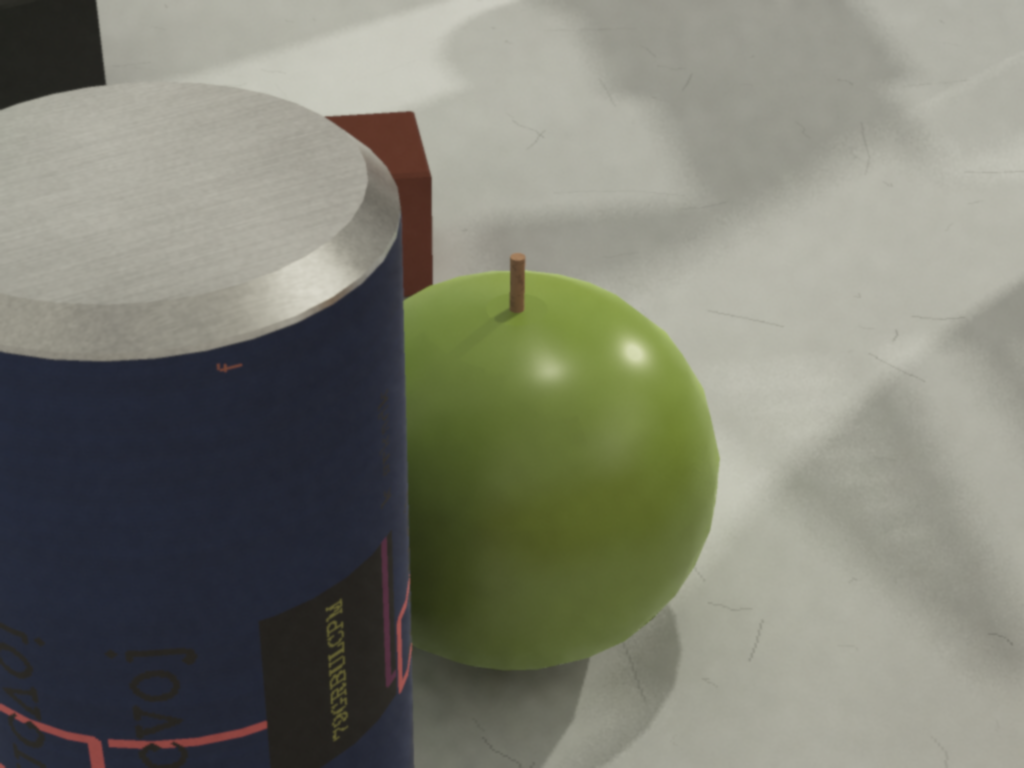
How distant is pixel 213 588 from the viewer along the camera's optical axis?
23.8 cm

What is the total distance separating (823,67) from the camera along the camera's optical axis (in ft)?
1.832

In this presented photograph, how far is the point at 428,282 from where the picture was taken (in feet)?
1.473

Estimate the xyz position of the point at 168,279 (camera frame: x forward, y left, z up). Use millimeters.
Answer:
(222, 40, 12)

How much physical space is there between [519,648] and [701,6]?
0.322 metres

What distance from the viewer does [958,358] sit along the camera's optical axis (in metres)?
0.433

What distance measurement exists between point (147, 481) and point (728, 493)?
0.185m

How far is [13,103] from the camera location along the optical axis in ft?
1.651

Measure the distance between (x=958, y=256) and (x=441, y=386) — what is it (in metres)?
0.201

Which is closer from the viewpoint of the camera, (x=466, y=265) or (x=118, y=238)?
(x=118, y=238)

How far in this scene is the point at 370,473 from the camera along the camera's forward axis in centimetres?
24.8

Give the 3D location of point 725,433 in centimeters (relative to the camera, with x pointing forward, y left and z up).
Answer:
(40.8, -4.5, -1.0)

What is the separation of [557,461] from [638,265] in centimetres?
16.5

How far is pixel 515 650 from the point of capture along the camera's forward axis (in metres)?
0.321

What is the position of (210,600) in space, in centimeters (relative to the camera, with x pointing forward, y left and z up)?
(23.9, 3.7, -2.7)

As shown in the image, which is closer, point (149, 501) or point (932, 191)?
point (149, 501)

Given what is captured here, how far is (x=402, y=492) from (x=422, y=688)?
0.089m

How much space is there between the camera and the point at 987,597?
1.197 ft

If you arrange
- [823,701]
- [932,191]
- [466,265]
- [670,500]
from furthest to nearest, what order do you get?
1. [932,191]
2. [466,265]
3. [823,701]
4. [670,500]

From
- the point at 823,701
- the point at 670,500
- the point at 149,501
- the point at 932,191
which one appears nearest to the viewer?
the point at 149,501

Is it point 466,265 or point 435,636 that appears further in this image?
point 466,265

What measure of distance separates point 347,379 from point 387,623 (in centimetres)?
4.6

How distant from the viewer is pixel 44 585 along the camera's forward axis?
0.237 metres
